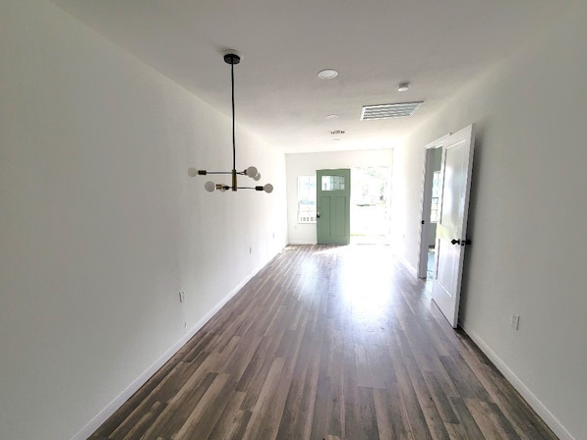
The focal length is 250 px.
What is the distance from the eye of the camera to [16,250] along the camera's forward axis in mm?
1230

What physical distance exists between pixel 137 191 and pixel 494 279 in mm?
3024

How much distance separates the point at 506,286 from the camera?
6.56 feet

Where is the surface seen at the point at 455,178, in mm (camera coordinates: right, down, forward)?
(1758, -452, 2728)

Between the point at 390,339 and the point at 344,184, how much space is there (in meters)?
4.71

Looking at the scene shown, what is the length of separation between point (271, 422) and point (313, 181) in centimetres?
586

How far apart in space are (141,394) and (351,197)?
5.94 metres

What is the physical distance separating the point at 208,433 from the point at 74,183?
1.71 m

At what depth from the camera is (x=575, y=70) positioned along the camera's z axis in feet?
4.66

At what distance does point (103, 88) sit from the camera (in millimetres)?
1679

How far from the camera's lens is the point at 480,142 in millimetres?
2402

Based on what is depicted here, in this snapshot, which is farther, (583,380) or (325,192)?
(325,192)

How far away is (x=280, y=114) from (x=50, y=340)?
3.09 m

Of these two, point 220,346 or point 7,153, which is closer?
point 7,153

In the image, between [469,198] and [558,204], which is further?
[469,198]

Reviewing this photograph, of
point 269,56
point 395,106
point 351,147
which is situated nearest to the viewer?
point 269,56

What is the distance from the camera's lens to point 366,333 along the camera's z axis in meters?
2.63

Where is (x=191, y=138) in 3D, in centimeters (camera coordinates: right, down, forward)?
(-106, -84, 266)

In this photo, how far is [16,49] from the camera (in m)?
1.23

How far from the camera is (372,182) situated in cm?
781

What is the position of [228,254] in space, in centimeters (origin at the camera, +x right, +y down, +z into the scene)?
(-90, 49, 354)

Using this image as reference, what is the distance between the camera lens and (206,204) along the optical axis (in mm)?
2938

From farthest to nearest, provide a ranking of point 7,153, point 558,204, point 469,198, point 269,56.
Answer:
point 469,198 > point 269,56 > point 558,204 > point 7,153
